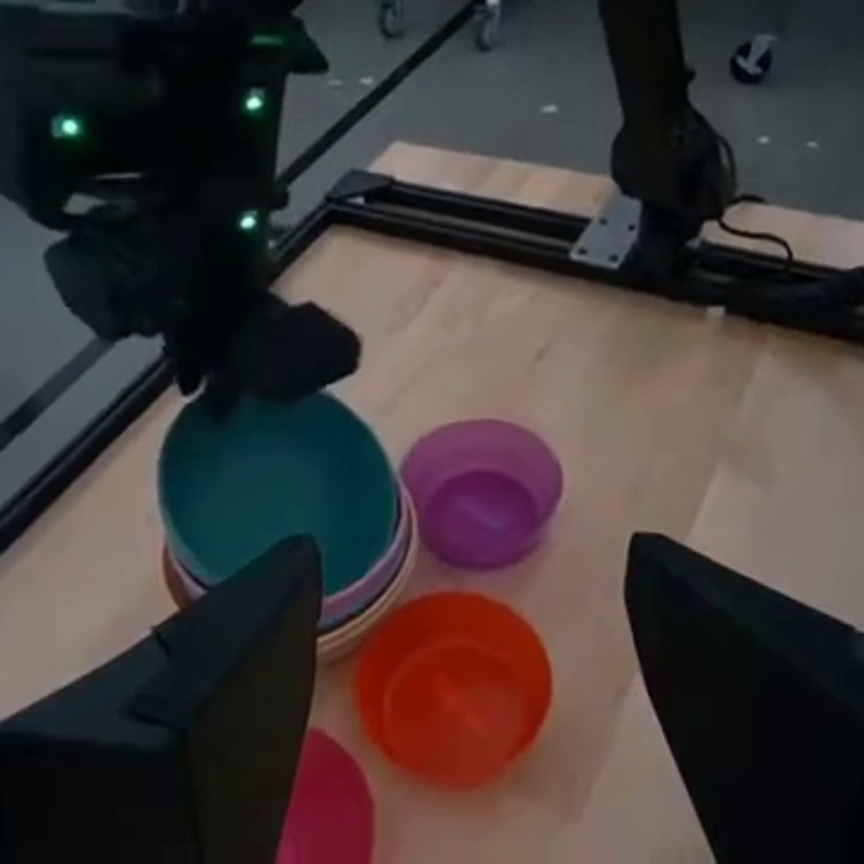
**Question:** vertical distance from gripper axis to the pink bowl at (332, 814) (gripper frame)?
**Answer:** 30.3 cm down

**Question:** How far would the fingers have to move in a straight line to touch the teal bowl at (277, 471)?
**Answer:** 40.2 cm

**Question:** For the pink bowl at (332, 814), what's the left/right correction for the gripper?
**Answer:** 5.6 cm to the left

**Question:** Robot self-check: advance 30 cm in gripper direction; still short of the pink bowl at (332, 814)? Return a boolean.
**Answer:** false

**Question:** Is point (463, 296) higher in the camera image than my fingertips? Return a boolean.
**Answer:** true

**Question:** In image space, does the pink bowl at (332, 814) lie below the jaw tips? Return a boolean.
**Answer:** true

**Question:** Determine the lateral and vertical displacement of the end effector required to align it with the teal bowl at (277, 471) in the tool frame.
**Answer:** 9.6 cm to the left and 13.4 cm down

